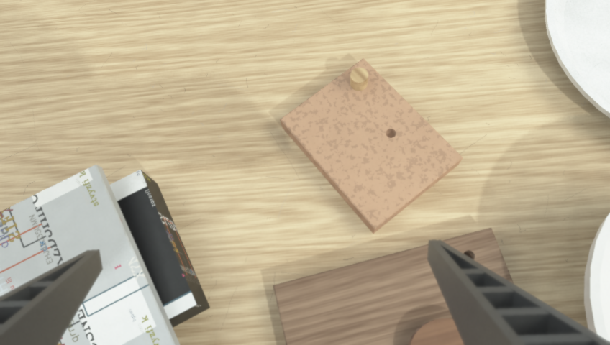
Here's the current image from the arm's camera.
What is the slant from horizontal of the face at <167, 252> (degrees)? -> 0°
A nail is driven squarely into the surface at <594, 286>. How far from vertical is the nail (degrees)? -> 0°
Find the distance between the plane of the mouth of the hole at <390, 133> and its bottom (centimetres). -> 0.3 centimeters
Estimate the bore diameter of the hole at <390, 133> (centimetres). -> 0.4 centimeters
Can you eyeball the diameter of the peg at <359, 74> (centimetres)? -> 0.8 centimeters
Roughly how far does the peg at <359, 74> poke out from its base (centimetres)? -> 0.7 centimeters
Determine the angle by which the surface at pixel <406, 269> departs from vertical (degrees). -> 90°
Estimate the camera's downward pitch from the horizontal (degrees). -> 70°
